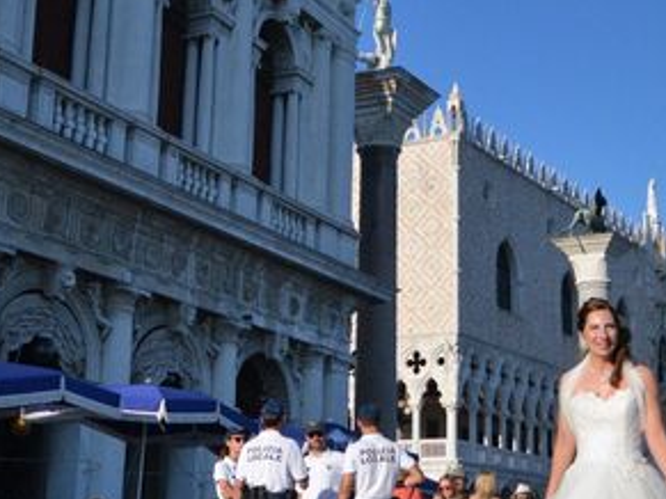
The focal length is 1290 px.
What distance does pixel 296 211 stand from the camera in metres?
21.7

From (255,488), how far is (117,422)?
5162 millimetres

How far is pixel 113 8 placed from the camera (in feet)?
58.6

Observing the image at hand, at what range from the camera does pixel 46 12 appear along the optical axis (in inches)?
684

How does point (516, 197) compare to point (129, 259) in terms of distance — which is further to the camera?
point (516, 197)

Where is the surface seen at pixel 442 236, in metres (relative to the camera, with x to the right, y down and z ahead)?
(3.10, -0.35, 36.42)

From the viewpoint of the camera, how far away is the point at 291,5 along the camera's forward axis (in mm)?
22320

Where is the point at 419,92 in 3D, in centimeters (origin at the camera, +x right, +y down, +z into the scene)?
(171, -307, 2529)

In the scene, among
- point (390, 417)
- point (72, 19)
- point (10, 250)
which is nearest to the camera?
point (10, 250)

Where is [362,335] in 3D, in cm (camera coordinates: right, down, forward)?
(55, 157, 2363)

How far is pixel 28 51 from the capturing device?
53.5 feet

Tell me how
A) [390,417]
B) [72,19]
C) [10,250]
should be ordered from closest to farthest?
[10,250], [72,19], [390,417]

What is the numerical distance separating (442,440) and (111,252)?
2048 cm

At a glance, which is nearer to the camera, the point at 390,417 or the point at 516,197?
the point at 390,417

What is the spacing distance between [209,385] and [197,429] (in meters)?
4.45

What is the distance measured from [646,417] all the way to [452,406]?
30.8 meters

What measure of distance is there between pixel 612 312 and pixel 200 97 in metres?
15.5

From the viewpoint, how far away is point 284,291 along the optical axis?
21109mm

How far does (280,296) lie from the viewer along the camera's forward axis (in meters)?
21.0

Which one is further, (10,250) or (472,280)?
(472,280)

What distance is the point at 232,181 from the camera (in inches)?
784

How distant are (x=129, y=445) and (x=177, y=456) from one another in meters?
1.11

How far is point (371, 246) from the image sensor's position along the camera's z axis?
23929 millimetres
